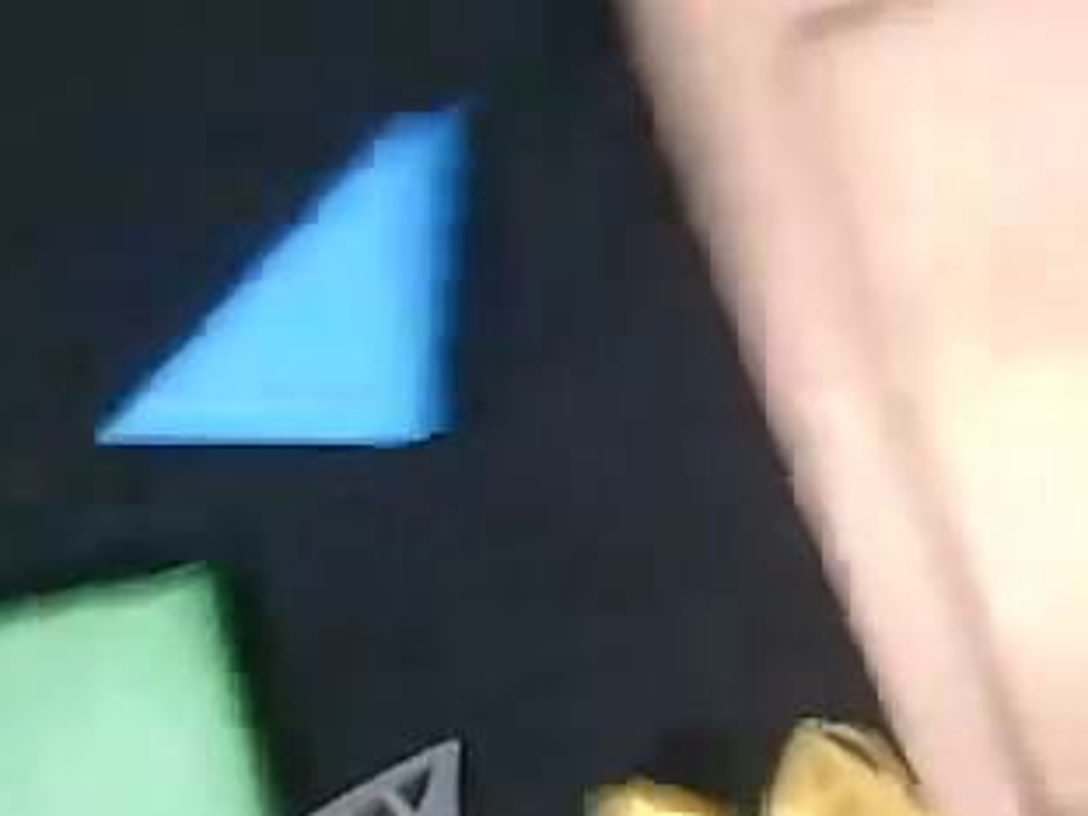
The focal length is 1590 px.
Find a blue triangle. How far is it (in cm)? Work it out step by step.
Pixel: (320, 302)
Endpoints: (261, 257), (441, 428)
Span in the image = √((441 − 261)² + (428 − 257)²) = 248 px
Actual span ≈ 2.6 cm
Distance = focal length × actual span / span in the image = 1590 × 2.6 / 248 = 16.7 cm
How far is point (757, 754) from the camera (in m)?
0.191
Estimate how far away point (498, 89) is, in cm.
16.4
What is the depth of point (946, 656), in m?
0.178
